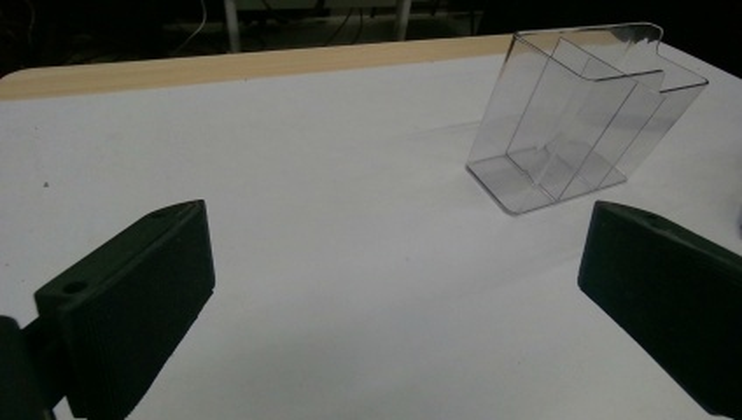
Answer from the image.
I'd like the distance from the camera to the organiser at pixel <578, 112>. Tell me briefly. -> 20.5 cm, roughly.
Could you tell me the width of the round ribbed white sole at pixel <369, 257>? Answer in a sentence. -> The camera can't see the round ribbed white sole from here.
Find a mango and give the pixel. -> I don't see a mango.
